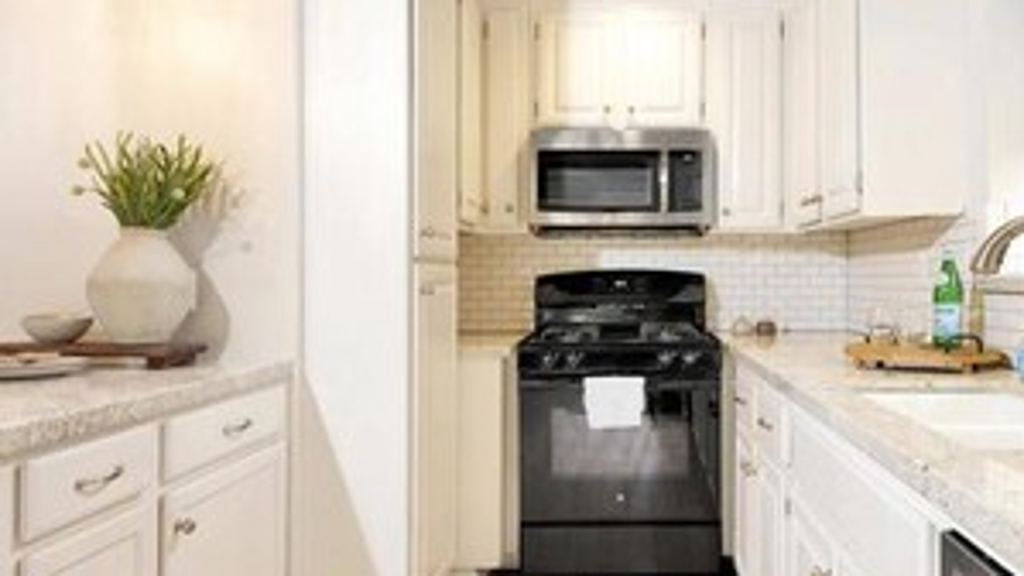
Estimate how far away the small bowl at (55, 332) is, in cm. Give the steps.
Endpoints: (19, 325), (92, 322)
Real size ≈ 18.5 cm
Size in the image = √((92 - 19)² + (325 - 322)²) = 73 px
Focal length ≈ 830 px
Depth = focal length × real size / size in the image = 830 × 18.5 / 73 = 210.3 cm
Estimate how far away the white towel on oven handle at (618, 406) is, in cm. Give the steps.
Endpoints: (581, 399), (647, 399)
Real size ≈ 23.8 cm
Size in the image = 647 - 581 = 66 px
Depth = focal length × real size / size in the image = 830 × 23.8 / 66 = 299.3 cm
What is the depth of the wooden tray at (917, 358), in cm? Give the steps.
Endpoints: (845, 355), (1008, 358)
Real size ≈ 40.4 cm
Size in the image = √((1008 - 845)² + (358 - 355)²) = 163 px
Depth = focal length × real size / size in the image = 830 × 40.4 / 163 = 205.7 cm
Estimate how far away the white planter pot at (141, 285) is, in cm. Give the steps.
Endpoints: (140, 228), (140, 344)
Real size ≈ 29.3 cm
Size in the image = 344 - 228 = 116 px
Depth = focal length × real size / size in the image = 830 × 29.3 / 116 = 209.6 cm
